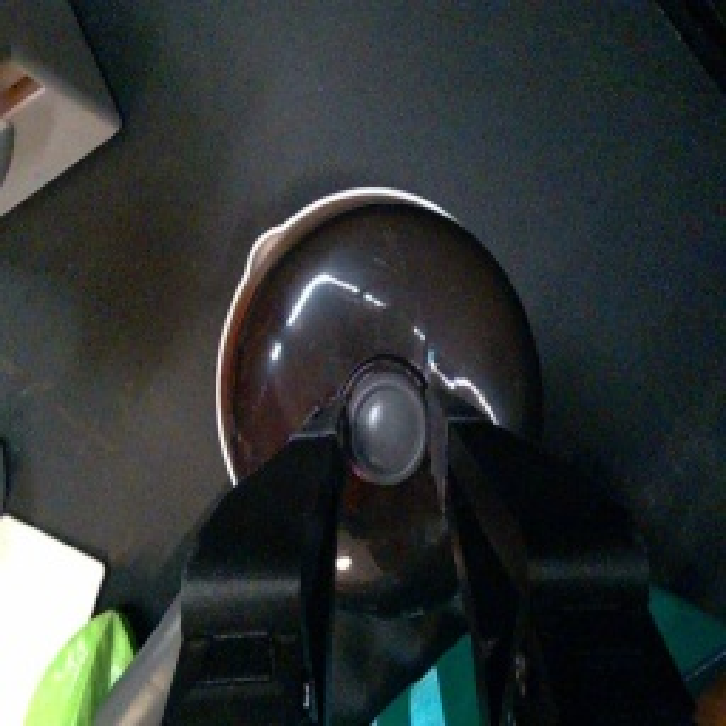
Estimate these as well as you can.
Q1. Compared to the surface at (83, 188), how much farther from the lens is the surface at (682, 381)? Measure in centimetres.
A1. The distance from the camera to the surface at (682, 381) exceeds that to the surface at (83, 188) by 3.2 cm.

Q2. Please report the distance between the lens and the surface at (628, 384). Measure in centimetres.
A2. The surface at (628, 384) has a depth from the camera of 20.2 cm.

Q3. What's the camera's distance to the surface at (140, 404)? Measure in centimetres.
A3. The surface at (140, 404) is at a depth of 18.3 cm.

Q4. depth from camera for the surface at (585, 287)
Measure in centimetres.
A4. The surface at (585, 287) appears at a camera distance of 19.5 cm.

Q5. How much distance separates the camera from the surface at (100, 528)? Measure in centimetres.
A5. As far as I can tell, the surface at (100, 528) is 18.7 cm from the camera.

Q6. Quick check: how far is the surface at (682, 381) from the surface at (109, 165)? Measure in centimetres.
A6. The distance from the surface at (682, 381) to the surface at (109, 165) is 25.7 cm.

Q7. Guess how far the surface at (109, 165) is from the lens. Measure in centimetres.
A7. The surface at (109, 165) appears at a camera distance of 17.2 cm.

